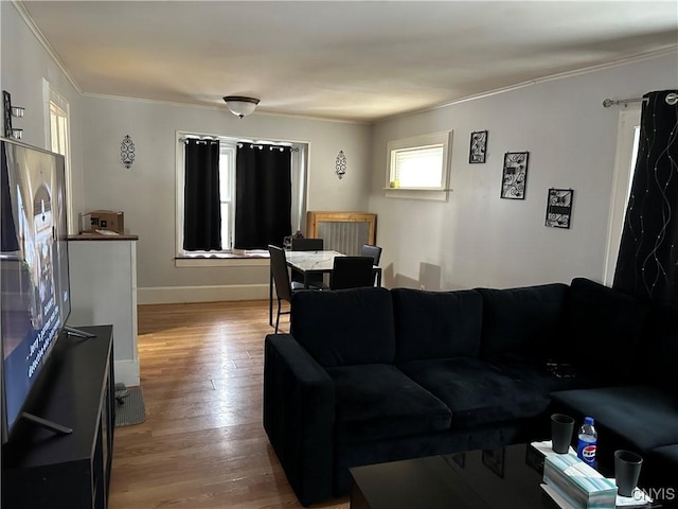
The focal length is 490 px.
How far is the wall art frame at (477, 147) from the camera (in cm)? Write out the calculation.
Edges: (479, 130), (477, 164)
Real size ≈ 31.0 cm
Apparent size = √((479 − 477)² + (164 − 130)²) = 34 px
Distance from the camera = focal length × real size / apparent size = 490 × 31.0 / 34 = 446.8 cm
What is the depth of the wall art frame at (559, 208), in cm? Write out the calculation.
Edges: (561, 188), (557, 228)
Real size ≈ 30.1 cm
Apparent size = √((561 − 557)² + (228 − 188)²) = 40 px
Distance from the camera = focal length × real size / apparent size = 490 × 30.1 / 40 = 368.7 cm
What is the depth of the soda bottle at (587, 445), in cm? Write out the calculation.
Edges: (588, 416), (585, 463)
Real size ≈ 17.8 cm
Apparent size = √((588 − 585)² + (463 − 416)²) = 47 px
Distance from the camera = focal length × real size / apparent size = 490 × 17.8 / 47 = 185.6 cm
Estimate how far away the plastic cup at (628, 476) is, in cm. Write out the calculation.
Edges: (627, 450), (627, 497)
Real size ≈ 16.1 cm
Apparent size = 497 − 450 = 47 px
Distance from the camera = focal length × real size / apparent size = 490 × 16.1 / 47 = 167.9 cm
